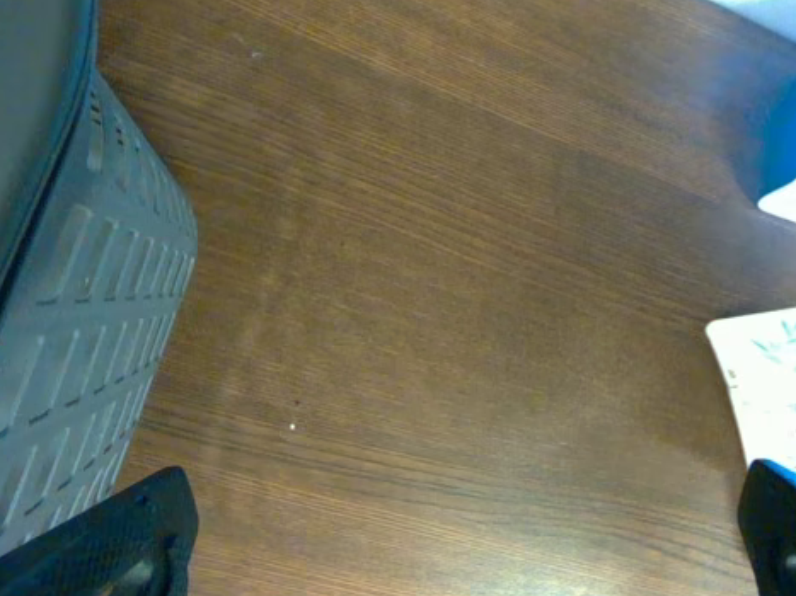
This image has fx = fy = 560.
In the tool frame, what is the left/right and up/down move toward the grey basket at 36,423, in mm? 128 mm left and 32 mm down.
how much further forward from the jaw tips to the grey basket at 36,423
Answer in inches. 2.3 in.
